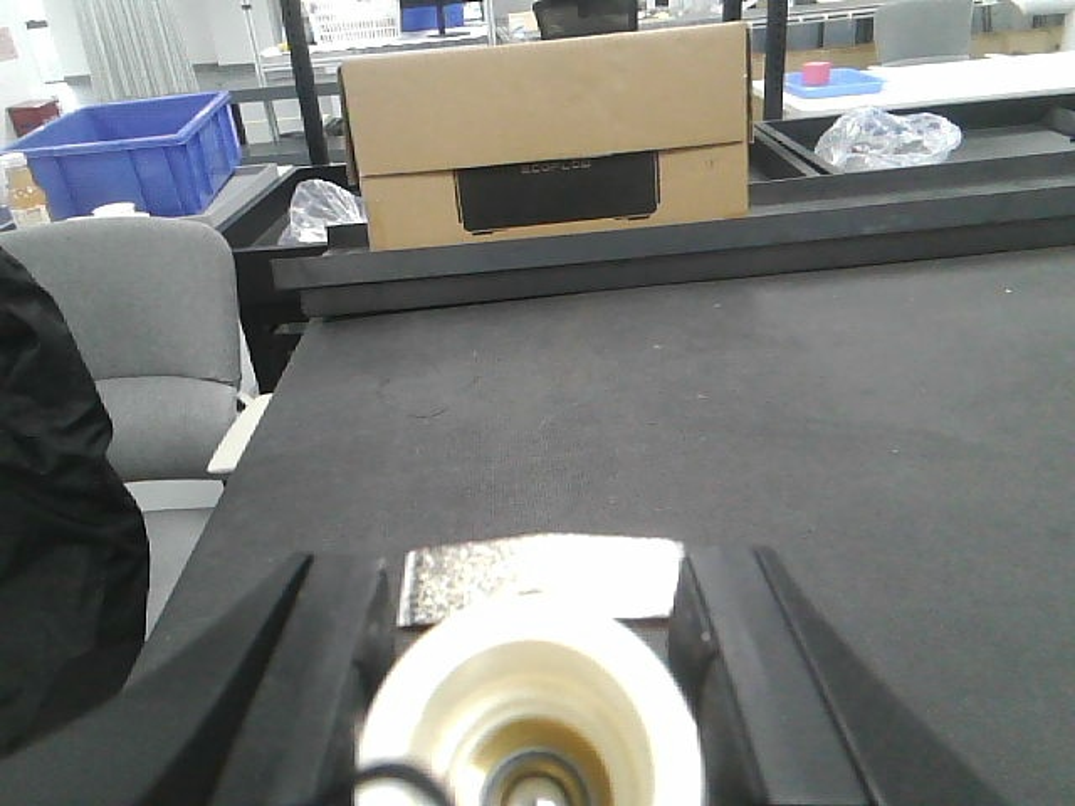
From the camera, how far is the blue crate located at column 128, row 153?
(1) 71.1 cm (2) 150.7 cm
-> 2
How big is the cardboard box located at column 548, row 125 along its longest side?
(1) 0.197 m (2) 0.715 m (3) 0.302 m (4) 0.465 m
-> 4
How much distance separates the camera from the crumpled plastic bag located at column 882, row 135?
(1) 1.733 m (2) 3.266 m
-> 1
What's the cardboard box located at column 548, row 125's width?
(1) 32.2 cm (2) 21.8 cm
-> 2
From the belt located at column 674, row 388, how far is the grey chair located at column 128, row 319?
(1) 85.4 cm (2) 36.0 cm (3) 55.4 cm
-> 1
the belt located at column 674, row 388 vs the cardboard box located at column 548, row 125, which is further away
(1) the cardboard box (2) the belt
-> 1
